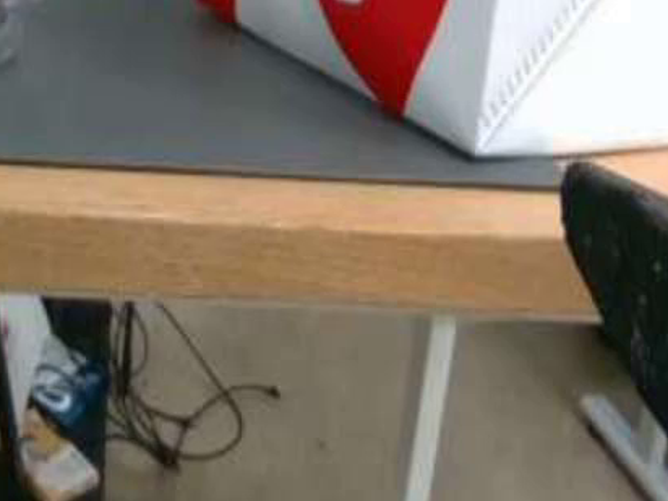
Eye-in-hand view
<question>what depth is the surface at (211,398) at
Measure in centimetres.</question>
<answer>171.1 cm.</answer>
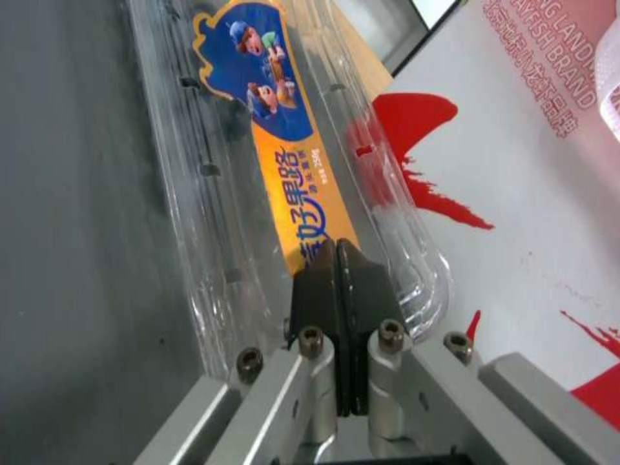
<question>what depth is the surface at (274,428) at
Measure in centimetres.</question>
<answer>7.3 cm.</answer>
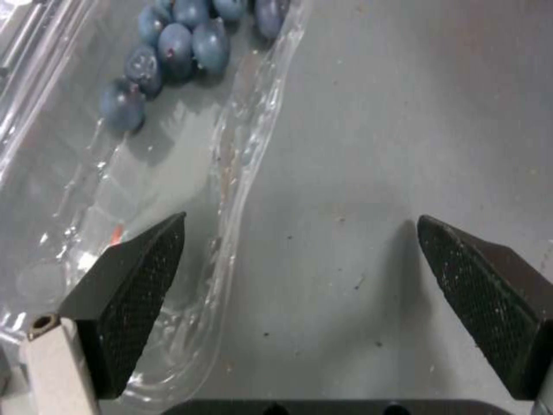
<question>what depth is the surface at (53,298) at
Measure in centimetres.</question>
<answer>12.7 cm.</answer>
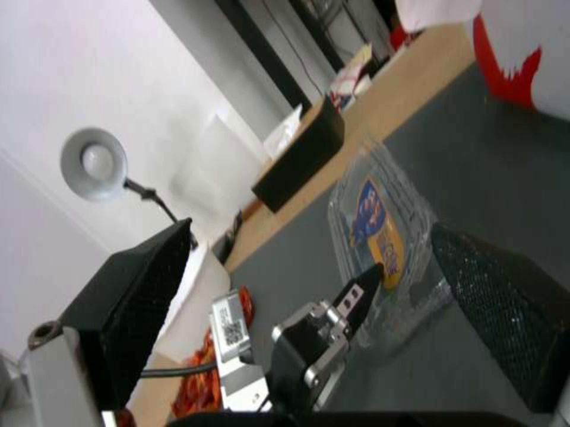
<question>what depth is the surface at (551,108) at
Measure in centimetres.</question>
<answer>23.5 cm.</answer>
